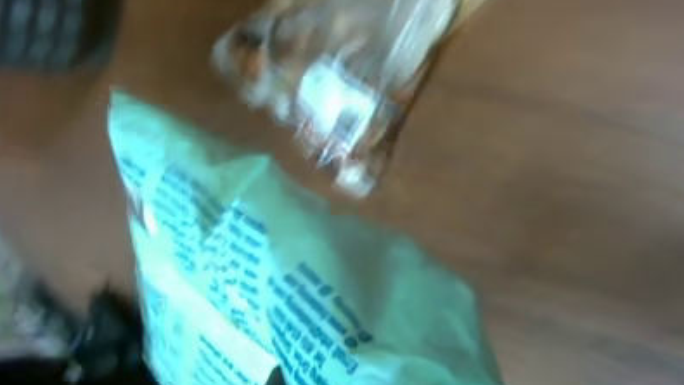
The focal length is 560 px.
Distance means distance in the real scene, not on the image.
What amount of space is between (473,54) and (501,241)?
0.110 metres

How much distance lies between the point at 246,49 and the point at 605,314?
0.278 meters

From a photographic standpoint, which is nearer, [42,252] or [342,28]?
[342,28]

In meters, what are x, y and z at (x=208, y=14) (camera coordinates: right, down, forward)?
(-0.115, -0.154, 0.488)

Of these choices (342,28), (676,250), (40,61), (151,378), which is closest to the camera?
(676,250)

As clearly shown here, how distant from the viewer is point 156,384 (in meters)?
0.485

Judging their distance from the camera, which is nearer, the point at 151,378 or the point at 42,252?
the point at 151,378

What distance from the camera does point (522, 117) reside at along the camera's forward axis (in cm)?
31.0

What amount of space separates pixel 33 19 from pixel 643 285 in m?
0.524

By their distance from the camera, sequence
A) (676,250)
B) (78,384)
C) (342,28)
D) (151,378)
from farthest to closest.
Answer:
(151,378), (78,384), (342,28), (676,250)

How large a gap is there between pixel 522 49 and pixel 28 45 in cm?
43.8

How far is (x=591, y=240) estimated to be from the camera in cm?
28.7

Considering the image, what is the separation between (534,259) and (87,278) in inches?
20.31

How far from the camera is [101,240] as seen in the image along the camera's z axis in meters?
0.615

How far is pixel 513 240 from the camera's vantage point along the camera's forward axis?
314 mm

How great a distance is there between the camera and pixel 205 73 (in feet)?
1.616

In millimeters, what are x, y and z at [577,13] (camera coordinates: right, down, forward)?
(123, -94, 290)

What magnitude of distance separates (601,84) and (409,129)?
118mm

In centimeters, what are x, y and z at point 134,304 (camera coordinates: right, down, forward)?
(-21.0, 11.3, 57.1)

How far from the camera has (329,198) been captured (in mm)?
401

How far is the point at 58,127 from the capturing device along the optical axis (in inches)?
26.74

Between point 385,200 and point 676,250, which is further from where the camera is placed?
point 385,200

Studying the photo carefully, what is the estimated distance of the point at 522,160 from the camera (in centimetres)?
31.0
